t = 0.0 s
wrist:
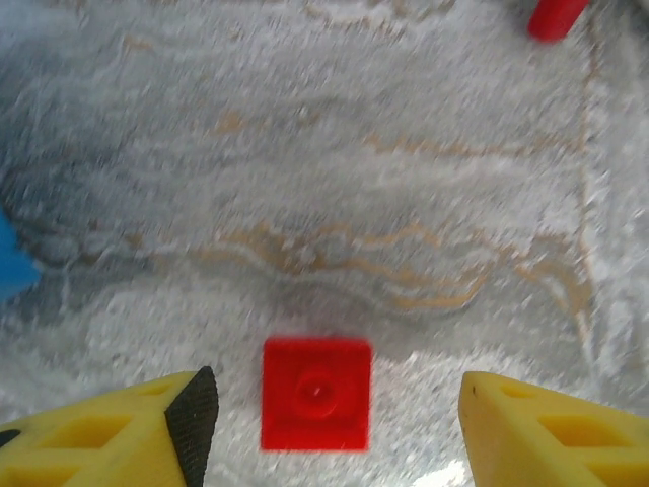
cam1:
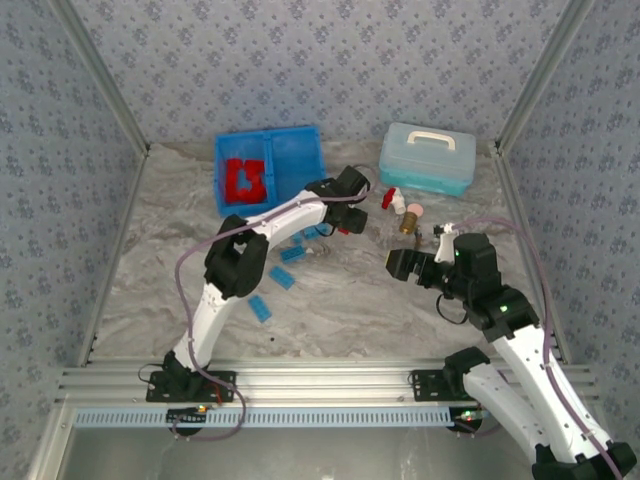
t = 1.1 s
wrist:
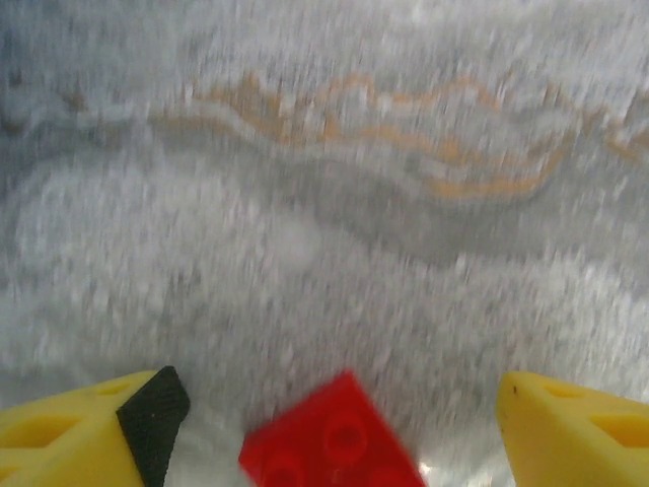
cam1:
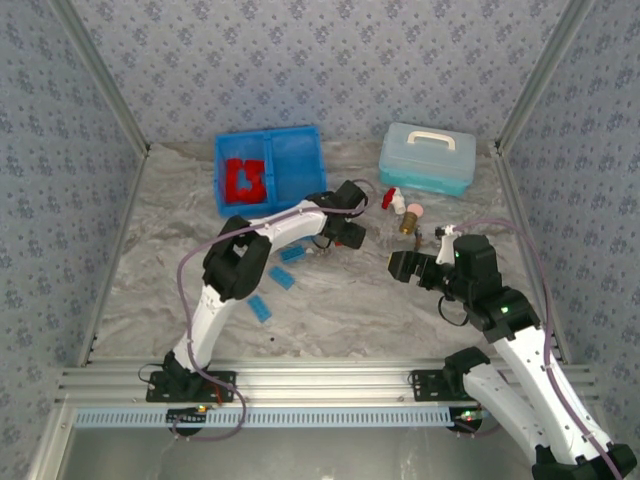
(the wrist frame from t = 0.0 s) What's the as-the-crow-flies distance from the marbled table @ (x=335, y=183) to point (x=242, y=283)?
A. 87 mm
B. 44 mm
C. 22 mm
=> B.
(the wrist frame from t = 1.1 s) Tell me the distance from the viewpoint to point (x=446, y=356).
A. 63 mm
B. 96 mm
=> B.
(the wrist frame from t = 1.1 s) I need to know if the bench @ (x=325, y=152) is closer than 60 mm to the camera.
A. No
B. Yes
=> A.
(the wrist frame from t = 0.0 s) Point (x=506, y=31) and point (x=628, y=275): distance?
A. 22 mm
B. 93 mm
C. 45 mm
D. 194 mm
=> B.
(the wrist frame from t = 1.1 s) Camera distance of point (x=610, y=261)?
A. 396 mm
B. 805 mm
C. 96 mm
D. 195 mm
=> C.
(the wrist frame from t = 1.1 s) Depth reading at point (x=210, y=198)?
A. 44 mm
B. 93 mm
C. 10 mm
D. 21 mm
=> B.
